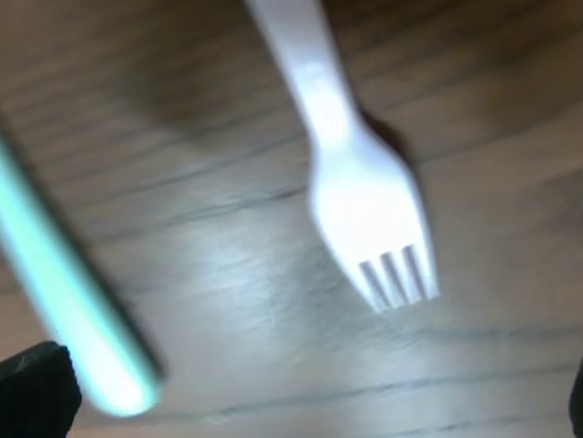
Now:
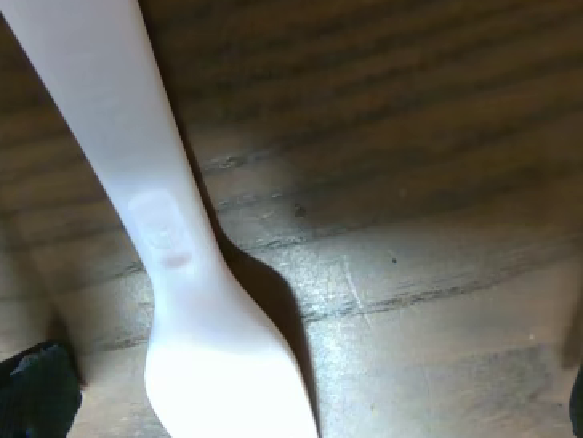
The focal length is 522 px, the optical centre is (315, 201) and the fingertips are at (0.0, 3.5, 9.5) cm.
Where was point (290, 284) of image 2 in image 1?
[407, 135]
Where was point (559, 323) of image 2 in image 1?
out of view
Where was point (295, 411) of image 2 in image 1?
[417, 228]
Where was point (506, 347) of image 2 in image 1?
[558, 172]
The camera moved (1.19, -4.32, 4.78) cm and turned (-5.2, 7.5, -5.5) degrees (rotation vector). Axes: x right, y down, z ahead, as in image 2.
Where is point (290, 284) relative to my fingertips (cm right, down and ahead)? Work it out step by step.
Same point in image 1: (407, 135)
Lens distortion: small
With the camera's turn undone = (407, 135) rotated by (5.2, -7.5, 5.5) degrees = (347, 93)
Parallax in y = 93 - 284 = -191 px
Pixels from centre = 93 - 201 = -108 px
Depth = (focal length · move down - pixels from centre · move ahead) / parallax = (522 · (-4.32) - (-108) · 4.78) / (-191) = (-2255.04 - (-516.24)) / (-191) = -1738.8 / (-191) = 9.1 cm
Right of the camera = (x - centre x) · depth / focal length = (290 - 315) · 9.1 / 522 = -0.4 cm
Down from the camera = (y - centre y) · depth / focal length = (284 - 201) · 9.1 / 522 = 1.4 cm
From the fingertips = (right, down, depth) - fingertips = (-0.4, 1.4, 9.1) - (0.0, 3.5, 9.5) = (-0.4, -2.1, -0.4) cm
Between the fingers? no
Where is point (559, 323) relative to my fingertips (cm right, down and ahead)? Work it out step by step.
Same point in image 1: out of view, so can't triangulate
Depth ≈ 9.7 cm
Right of the camera = (x - centre x) · depth / focal length = (559 - 315) · 9.7 / 522 = 4.5 cm
Down from the camera = (y - centre y) · depth / focal length = (323 - 201) · 9.7 / 522 = 2.3 cm
From the fingertips = (right, down, depth) - fingertips = (4.5, 2.3, 9.7) - (0.0, 3.5, 9.5) = (4.5, -1.2, 0.2) cm
Between the fingers? maybe
